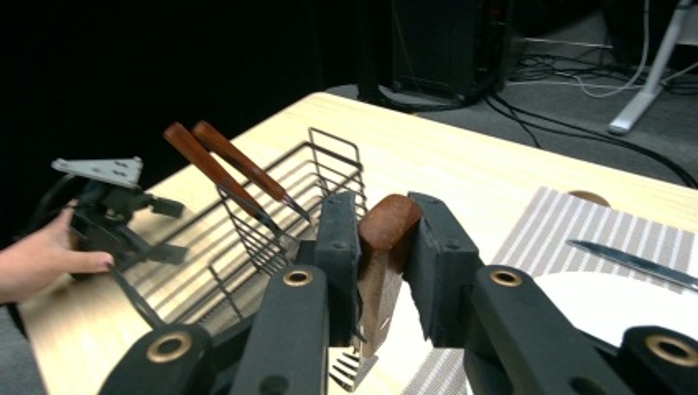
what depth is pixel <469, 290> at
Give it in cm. 7.6 centimeters.
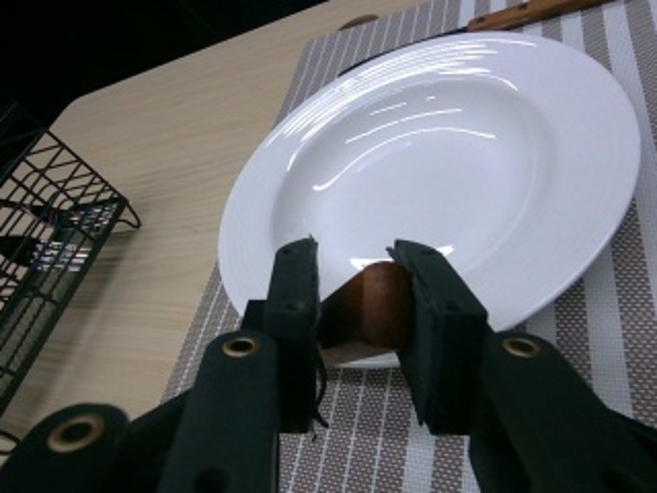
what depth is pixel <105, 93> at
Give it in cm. 66.7 centimeters.
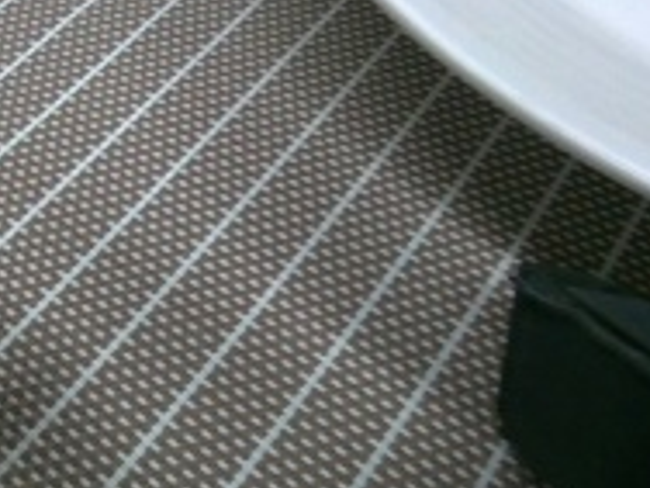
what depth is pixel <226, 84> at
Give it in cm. 13.5 centimeters.
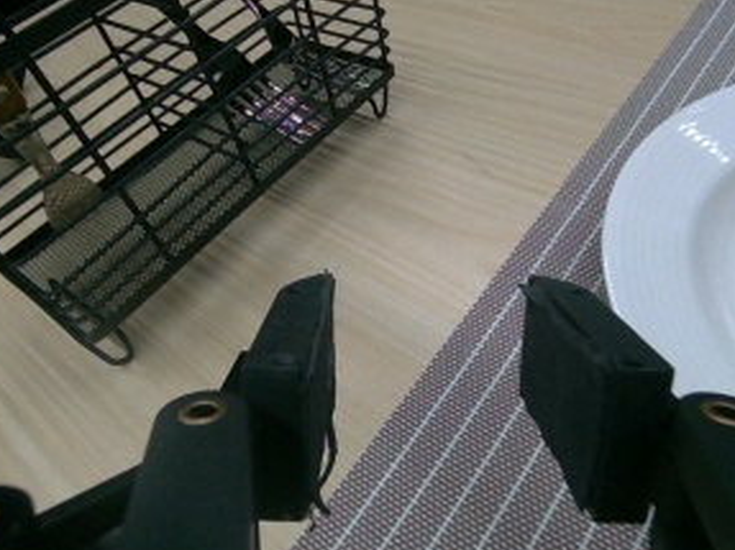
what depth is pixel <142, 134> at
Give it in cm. 35.1 centimeters.
